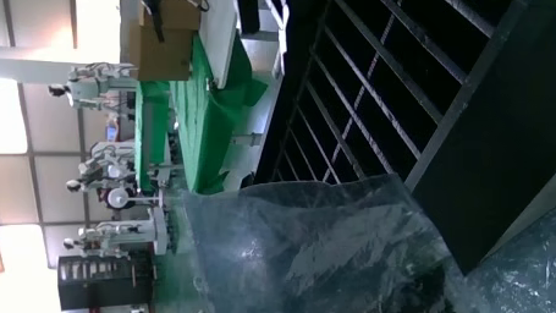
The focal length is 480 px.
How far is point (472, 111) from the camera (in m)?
0.342
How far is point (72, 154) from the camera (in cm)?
740.3
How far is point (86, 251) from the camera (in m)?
6.813
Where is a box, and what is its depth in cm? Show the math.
Pixel: (161, 61)
Edge pixels: (129, 50), (191, 55)
Apparent size = √((191 − 129)² + (55 − 50)²) = 62 px
Physical size ≈ 25.8 cm
Depth = focal length × physical size / apparent size = 480 × 25.8 / 62 = 199.7 cm
